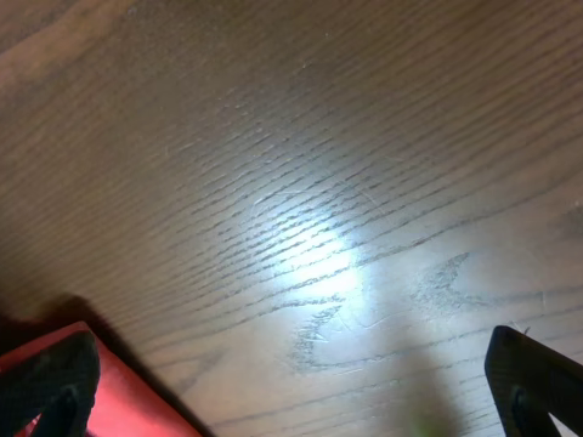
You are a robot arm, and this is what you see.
The spot at pixel column 128, row 94 is at a depth of 7.4 inches.
The depth of the spot at pixel column 300, row 80 is 7.1 inches.
From the spot at pixel column 128, row 94 to the spot at pixel column 300, row 80 it is 3.3 inches.
